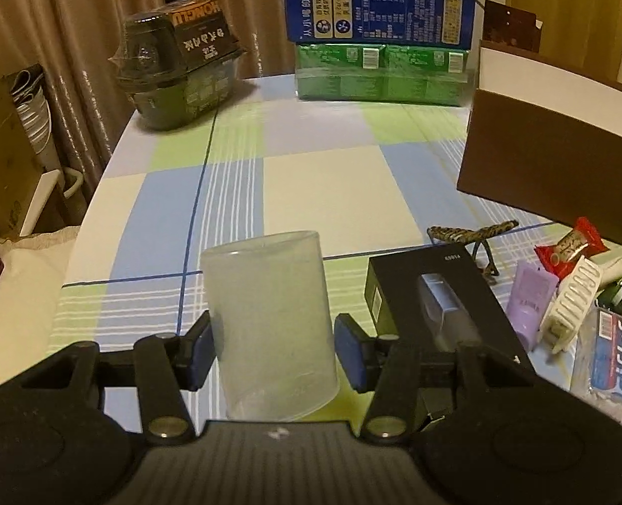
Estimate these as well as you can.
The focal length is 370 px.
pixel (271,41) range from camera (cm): 123
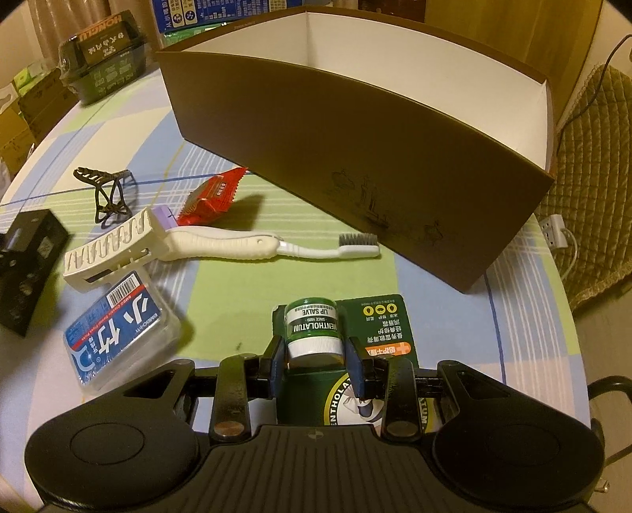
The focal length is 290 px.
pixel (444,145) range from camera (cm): 12
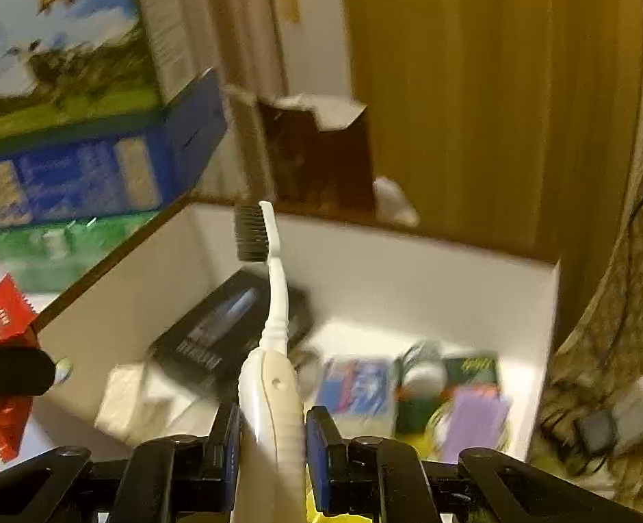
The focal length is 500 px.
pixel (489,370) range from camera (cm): 40
